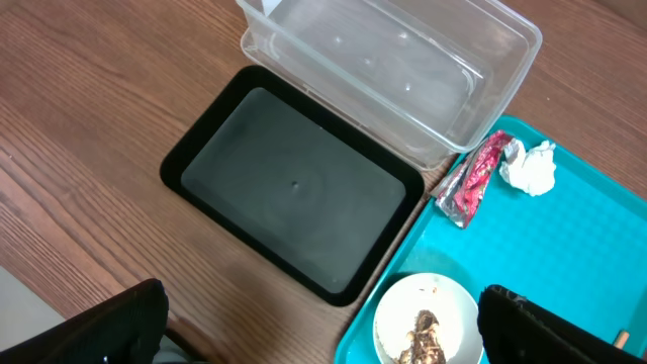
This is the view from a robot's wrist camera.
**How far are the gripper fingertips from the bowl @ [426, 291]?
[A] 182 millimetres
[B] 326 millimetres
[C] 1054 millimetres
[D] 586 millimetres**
B

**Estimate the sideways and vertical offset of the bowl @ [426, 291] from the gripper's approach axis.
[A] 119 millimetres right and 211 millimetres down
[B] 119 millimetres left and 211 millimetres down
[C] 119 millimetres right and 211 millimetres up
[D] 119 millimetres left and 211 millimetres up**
A

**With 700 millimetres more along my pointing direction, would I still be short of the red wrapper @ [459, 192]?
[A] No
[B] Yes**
A

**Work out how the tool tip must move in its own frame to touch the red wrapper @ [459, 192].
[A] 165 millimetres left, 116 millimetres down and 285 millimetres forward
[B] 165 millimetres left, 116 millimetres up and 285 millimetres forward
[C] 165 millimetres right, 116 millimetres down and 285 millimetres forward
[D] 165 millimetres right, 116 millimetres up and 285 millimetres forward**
C

